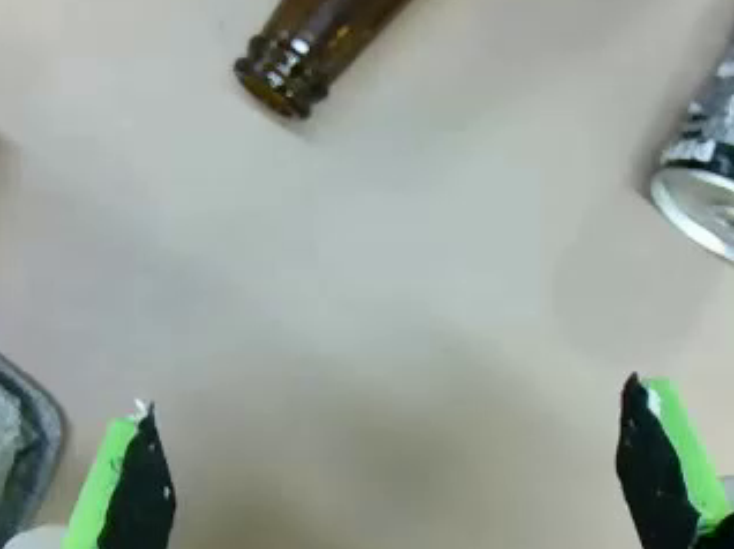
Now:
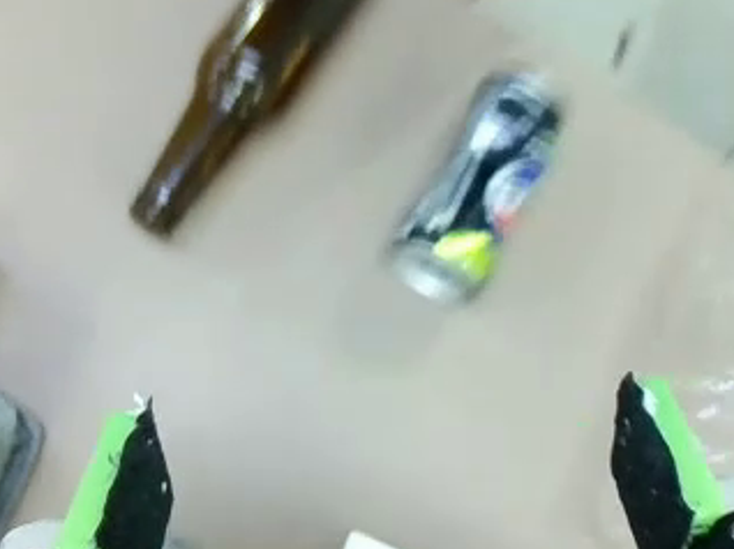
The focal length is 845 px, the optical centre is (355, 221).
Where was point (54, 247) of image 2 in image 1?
[99, 118]
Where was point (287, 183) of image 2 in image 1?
[495, 44]
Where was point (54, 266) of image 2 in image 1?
[97, 150]
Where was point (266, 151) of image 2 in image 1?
out of view
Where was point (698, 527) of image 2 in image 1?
on the gripper
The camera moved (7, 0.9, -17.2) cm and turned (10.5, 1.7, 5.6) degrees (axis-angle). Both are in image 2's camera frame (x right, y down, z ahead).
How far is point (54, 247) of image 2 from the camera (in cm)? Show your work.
Same point in image 1: (99, 118)
Lens distortion: too large to triangulate
Depth ≈ 42.1 cm
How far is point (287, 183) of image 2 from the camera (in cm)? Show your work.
Same point in image 1: (495, 44)
Lens distortion: small
Without the rotation = (495, 44) rotated by (-10.5, -1.7, -5.6) degrees = (457, 190)
Shift in x = 457 - 287 = 170 px
Pixels from centre = 457 - 355 = 102 px
Depth = (focal length * move right - pixels from centre * move ahead) / shift = (845 * 7 - 102 * (-17.2)) / 170 = (5915 - (-1754.4)) / 170 = 7669.4 / 170 = 45.1 cm
